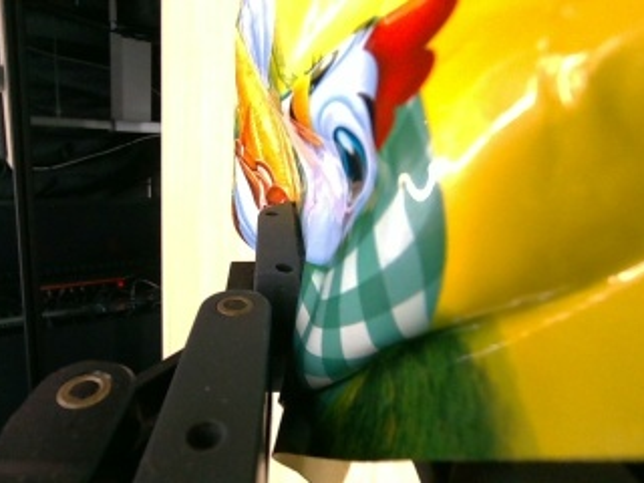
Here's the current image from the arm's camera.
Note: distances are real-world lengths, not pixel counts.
Input: What's the length of the vector from the spot at column 397, row 453 to the spot at column 341, row 125?
Output: Roughly 0.051 m
Input: What's the length of the vector from the spot at column 73, row 341 to the spot at column 477, row 103?
Output: Roughly 1.651 m
Input: What's the length of the vector from the spot at column 7, row 359 to the spot at column 61, row 300?
Output: Roughly 0.391 m
